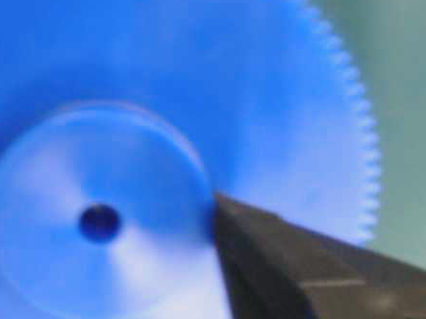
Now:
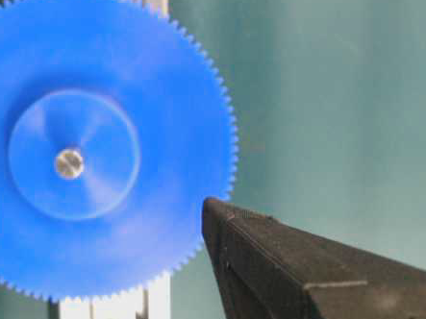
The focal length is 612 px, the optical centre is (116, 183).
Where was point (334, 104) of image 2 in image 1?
out of view
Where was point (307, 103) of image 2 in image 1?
out of view
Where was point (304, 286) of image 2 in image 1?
on the gripper
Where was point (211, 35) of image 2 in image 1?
out of view
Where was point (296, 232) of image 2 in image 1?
on the gripper
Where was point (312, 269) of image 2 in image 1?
on the gripper
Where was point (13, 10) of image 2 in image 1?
out of view
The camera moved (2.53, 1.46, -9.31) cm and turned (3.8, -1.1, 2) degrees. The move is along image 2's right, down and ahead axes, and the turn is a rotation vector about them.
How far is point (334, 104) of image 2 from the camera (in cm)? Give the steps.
Same point in image 1: out of view, so can't triangulate
Estimated depth ~ 33.2 cm
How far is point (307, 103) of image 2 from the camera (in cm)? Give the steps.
Same point in image 1: out of view, so can't triangulate
Estimated depth ~ 33.2 cm
